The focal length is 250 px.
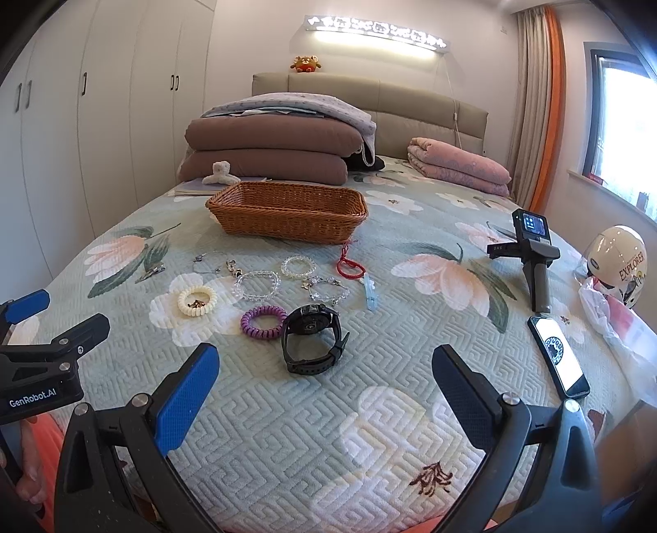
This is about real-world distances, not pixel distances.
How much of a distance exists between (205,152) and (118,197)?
2.651 ft

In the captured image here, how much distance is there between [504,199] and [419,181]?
2.126 ft

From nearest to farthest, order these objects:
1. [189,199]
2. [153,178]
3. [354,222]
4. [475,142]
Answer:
[354,222]
[189,199]
[153,178]
[475,142]

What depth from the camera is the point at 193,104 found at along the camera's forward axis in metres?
1.509

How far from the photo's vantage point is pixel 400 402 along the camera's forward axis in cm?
20.7

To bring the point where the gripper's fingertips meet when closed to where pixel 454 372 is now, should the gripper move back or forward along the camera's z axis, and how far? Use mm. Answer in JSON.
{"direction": "back", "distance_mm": 46}

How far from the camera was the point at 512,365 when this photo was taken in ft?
0.789

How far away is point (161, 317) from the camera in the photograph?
25.7 cm

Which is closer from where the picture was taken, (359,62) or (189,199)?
(189,199)

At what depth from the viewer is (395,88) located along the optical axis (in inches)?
57.51

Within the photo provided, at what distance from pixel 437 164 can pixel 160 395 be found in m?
1.513

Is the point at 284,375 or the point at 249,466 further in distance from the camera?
the point at 284,375

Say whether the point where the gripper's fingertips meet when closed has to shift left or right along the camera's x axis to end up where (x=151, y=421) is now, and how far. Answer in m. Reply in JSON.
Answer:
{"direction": "left", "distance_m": 0.056}

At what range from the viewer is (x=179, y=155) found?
5.082 ft

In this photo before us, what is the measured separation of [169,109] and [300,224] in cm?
174.5

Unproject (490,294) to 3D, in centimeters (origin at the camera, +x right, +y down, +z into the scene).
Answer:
(27.7, 3.8, 36.3)

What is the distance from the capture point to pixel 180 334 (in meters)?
0.244

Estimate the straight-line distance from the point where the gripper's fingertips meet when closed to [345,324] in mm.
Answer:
159

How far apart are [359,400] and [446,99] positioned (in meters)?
2.143

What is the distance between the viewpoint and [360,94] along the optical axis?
58.78 inches

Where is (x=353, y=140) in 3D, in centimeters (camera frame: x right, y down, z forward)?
(8.8, -45.2, 77.3)

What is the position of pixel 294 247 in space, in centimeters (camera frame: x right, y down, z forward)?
(-5.5, -4.2, 42.2)

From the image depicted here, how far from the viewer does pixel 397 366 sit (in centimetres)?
24.2

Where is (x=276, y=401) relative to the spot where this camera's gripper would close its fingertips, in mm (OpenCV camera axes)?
(-46, 77, 70)

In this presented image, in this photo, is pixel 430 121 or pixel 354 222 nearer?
pixel 354 222

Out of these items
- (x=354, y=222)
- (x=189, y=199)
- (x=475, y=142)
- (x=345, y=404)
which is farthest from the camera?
(x=475, y=142)

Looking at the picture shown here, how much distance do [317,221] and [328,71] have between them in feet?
6.205
